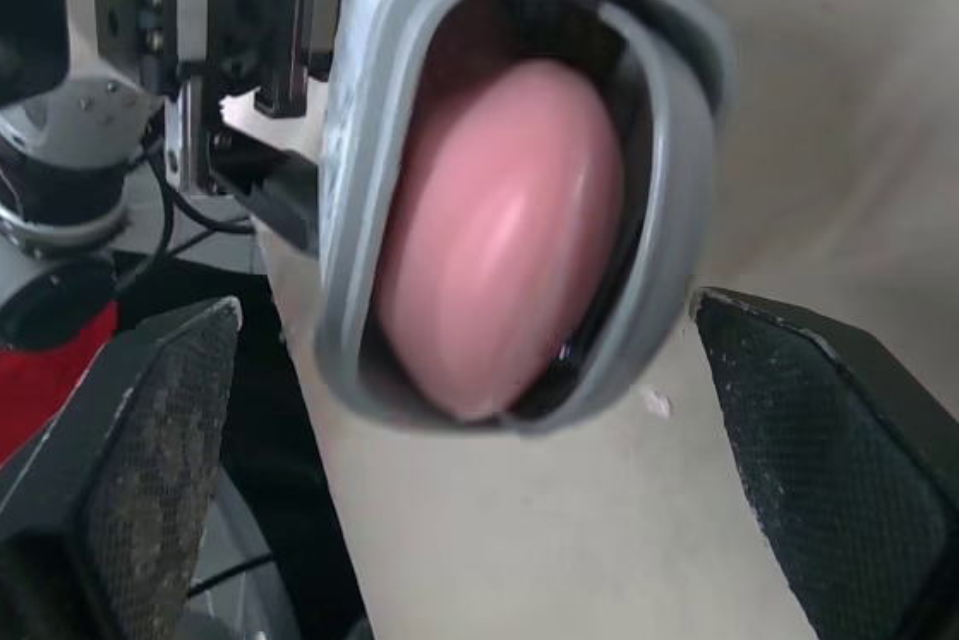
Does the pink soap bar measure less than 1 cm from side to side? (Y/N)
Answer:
N.
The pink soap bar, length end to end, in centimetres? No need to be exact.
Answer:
4 cm.
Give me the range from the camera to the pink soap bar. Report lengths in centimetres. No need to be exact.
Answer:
7 cm.
